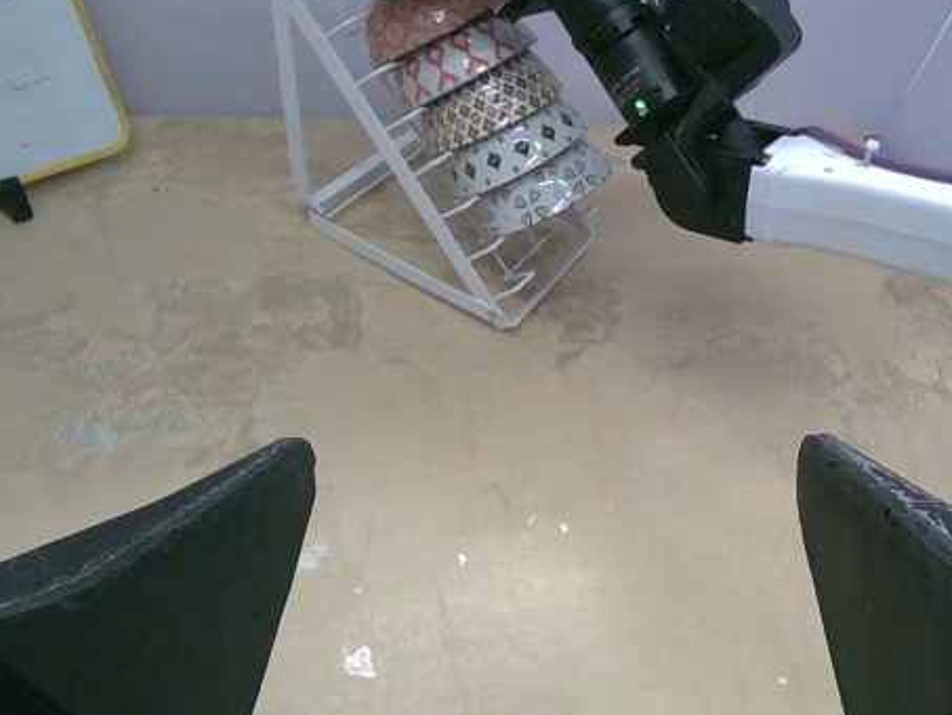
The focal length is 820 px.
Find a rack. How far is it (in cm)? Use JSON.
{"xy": [497, 282], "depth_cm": 67.8}
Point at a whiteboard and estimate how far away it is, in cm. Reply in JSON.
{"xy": [15, 93], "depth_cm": 58.0}
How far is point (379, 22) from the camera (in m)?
0.567
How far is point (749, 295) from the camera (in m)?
0.769
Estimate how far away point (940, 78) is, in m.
1.037
